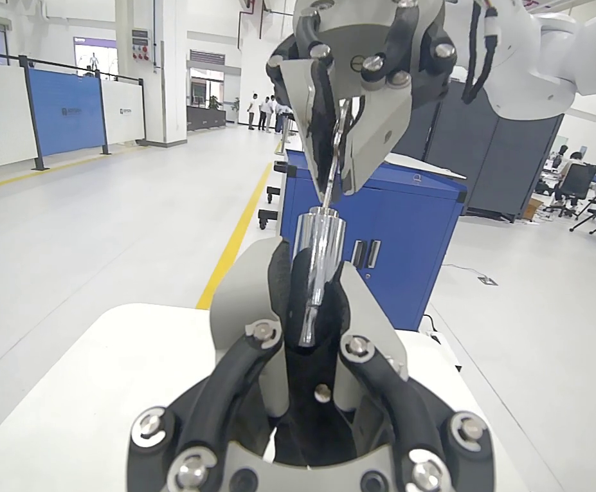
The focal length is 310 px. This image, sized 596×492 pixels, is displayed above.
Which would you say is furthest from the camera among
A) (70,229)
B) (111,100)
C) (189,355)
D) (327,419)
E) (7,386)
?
(111,100)

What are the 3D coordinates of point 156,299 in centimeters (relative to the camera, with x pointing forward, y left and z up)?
(156.3, 71.8, -27.1)

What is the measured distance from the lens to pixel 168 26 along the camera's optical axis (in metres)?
5.046

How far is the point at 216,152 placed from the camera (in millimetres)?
5949

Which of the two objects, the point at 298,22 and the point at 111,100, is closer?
the point at 298,22

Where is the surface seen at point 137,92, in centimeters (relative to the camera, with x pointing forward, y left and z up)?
(526.4, 265.5, 253.6)

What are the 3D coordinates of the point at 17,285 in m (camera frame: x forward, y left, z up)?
(1.521, 1.417, -0.193)

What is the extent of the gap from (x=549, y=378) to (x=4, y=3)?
7.828 meters

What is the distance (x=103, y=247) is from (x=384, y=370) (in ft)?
7.594

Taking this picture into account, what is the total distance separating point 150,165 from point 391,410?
4883 mm

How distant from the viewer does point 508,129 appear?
3870 millimetres

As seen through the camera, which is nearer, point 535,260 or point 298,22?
point 298,22

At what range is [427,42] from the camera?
5.30 inches

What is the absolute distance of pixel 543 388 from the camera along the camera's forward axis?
52.10 inches

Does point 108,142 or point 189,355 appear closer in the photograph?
point 189,355

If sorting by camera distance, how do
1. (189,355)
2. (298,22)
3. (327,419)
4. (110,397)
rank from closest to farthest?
1. (327,419)
2. (298,22)
3. (110,397)
4. (189,355)

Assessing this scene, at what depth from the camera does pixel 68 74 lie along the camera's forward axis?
3.744 meters

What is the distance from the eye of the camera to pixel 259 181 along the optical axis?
4.308 meters

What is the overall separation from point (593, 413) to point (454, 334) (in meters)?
0.691

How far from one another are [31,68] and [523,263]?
535.5cm

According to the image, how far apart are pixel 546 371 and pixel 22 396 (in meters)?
2.244

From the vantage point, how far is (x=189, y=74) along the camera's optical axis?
271.08 inches

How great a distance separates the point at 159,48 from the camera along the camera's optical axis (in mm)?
5126
